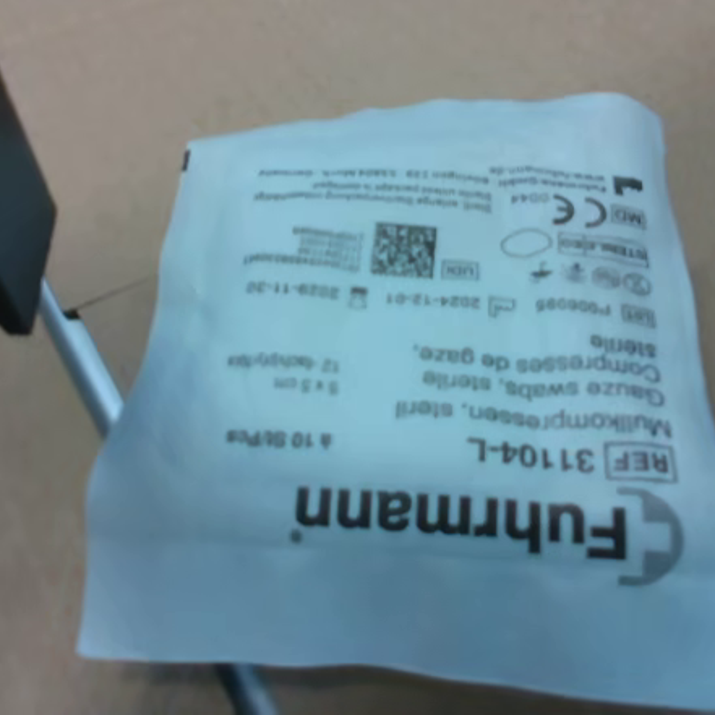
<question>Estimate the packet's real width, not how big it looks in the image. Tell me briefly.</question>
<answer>Looks like 0.068 m.</answer>
